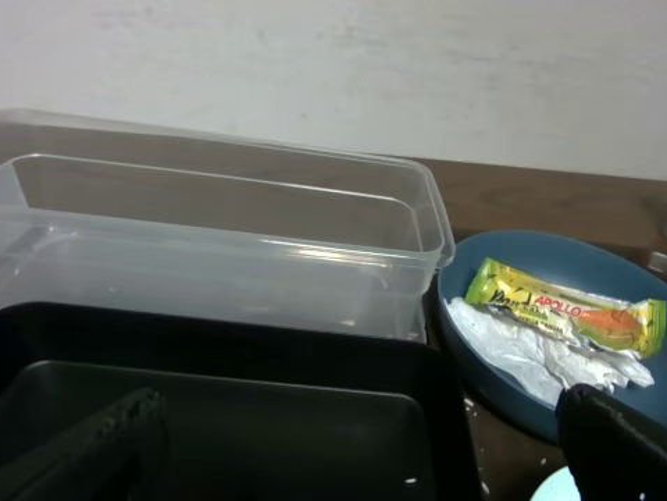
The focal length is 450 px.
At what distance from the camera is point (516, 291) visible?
32.7 centimetres

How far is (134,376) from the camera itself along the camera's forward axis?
0.281m

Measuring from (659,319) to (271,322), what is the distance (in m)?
0.260

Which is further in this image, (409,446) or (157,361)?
(157,361)

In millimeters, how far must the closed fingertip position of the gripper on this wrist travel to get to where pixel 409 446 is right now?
186

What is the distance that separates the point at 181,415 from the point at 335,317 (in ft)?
0.341

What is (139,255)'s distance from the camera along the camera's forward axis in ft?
0.833

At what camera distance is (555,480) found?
203 millimetres

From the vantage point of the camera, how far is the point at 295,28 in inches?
20.53

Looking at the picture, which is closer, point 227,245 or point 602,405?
point 602,405

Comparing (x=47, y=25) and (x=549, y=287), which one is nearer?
(x=549, y=287)

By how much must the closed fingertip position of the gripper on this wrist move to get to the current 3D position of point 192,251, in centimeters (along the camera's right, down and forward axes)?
(-8.1, -3.3, 15.5)

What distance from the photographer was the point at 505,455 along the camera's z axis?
260 millimetres

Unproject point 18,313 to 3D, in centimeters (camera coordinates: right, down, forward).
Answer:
(-17.8, 3.6, 26.4)

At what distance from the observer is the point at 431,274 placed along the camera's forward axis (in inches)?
10.00

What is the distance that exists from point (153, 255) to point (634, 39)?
0.621 m

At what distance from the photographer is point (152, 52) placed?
529mm

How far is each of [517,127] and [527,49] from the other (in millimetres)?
100

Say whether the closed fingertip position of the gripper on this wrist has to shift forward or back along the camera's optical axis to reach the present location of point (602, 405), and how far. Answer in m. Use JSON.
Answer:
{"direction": "back", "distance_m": 0.018}

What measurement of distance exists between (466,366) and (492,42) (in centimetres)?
43.4

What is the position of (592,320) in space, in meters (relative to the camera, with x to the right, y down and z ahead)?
(0.181, 0.049, 0.303)

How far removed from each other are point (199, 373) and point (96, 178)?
0.187 metres

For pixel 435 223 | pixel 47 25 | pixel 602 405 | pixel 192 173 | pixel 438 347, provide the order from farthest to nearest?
1. pixel 47 25
2. pixel 192 173
3. pixel 438 347
4. pixel 435 223
5. pixel 602 405

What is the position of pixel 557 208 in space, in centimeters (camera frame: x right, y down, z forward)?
(27.8, -5.2, 54.1)

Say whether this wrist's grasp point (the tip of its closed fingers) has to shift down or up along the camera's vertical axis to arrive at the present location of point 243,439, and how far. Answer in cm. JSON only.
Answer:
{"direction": "down", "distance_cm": 7.1}

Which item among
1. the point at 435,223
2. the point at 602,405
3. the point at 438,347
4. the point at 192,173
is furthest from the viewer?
the point at 192,173

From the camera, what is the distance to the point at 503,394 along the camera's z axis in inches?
9.92
